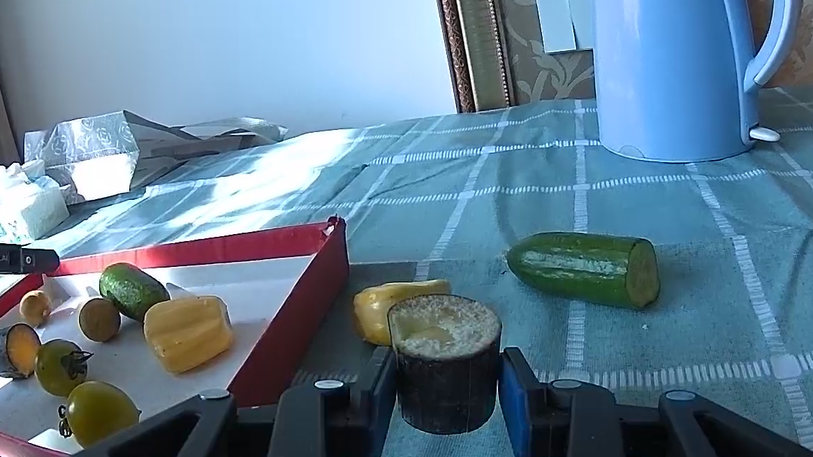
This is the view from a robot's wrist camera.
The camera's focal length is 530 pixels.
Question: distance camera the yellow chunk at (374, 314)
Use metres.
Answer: 0.239 m

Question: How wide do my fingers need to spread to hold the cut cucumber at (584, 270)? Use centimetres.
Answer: 3.2 cm

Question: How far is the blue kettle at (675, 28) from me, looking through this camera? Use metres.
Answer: 0.357 m

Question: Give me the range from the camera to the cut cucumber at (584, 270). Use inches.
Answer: 9.4 in

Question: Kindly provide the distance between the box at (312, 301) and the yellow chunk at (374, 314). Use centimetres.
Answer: 4.1 cm

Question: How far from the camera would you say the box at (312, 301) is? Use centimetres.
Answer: 25.9 cm

